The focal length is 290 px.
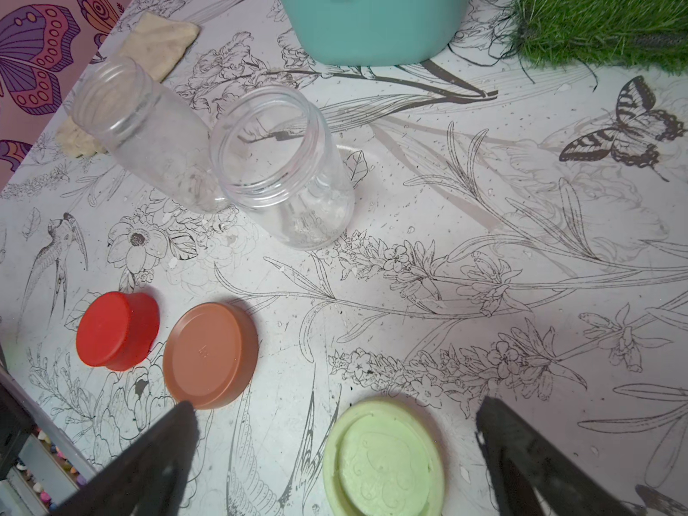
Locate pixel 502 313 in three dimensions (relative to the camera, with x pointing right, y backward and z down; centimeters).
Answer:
(11.4, -21.3, 3.7)

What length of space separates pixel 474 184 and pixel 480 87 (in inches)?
3.79

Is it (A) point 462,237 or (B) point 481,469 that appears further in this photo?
(A) point 462,237

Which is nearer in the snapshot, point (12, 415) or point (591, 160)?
point (591, 160)

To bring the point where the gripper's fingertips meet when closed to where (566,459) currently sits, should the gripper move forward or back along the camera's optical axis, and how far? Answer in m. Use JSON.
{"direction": "back", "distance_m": 0.025}

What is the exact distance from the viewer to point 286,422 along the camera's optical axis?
229 mm

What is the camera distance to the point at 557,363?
0.642ft

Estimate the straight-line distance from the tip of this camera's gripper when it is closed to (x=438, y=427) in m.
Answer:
0.139

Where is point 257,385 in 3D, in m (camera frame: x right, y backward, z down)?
(-0.073, -0.244, 0.100)

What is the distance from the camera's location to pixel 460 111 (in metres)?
0.270

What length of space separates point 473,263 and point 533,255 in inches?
1.64

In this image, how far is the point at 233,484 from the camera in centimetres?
22.6

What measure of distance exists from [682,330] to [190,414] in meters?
0.274

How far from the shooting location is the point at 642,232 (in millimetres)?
205

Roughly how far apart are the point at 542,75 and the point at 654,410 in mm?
249

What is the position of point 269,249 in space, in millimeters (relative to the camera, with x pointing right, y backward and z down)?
(-73, -280, -8)

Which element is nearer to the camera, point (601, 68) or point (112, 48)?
point (601, 68)

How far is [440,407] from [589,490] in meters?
0.153

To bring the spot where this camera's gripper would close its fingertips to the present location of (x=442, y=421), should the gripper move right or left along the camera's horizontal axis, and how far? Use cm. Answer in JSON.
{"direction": "right", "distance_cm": 6.9}

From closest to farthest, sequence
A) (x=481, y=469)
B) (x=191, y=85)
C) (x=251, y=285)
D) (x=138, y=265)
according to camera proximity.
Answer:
(x=481, y=469)
(x=251, y=285)
(x=138, y=265)
(x=191, y=85)

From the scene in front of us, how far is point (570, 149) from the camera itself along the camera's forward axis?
23.4 centimetres

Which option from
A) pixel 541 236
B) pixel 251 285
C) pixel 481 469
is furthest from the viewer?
pixel 251 285

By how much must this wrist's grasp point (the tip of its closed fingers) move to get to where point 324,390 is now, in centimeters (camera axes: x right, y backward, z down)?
(-1.4, -13.3, 4.8)

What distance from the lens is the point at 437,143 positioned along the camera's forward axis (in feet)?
0.873

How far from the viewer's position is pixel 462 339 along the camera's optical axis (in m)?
0.214

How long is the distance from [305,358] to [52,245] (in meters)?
0.382

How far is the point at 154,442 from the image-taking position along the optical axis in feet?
0.247
